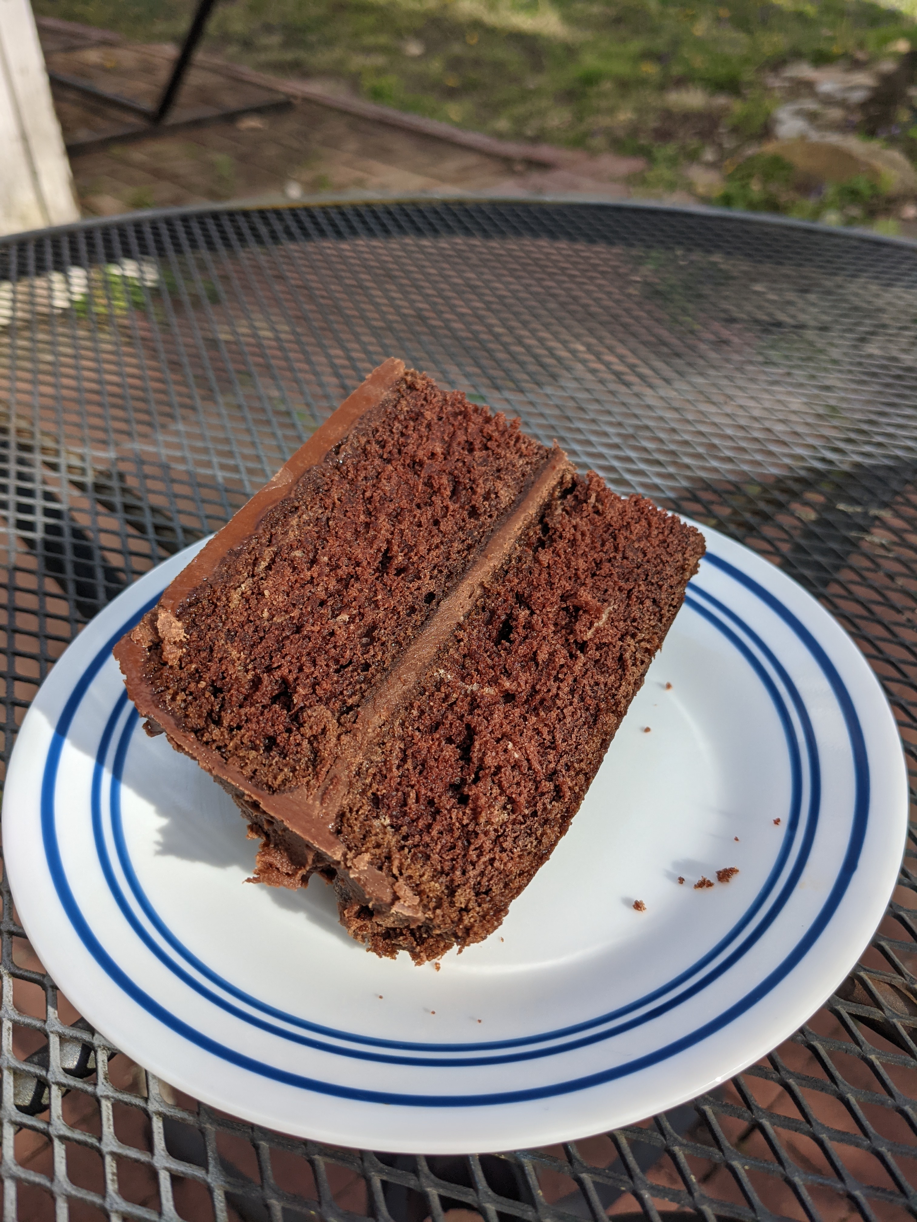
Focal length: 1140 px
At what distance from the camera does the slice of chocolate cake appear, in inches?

8.5 inches

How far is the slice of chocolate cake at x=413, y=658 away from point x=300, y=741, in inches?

1.1 inches

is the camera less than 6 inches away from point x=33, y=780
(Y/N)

N

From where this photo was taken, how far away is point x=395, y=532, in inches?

9.0 inches

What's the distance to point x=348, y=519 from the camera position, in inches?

9.1 inches

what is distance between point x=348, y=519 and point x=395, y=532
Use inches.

0.4 inches

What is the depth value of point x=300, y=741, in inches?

7.9 inches

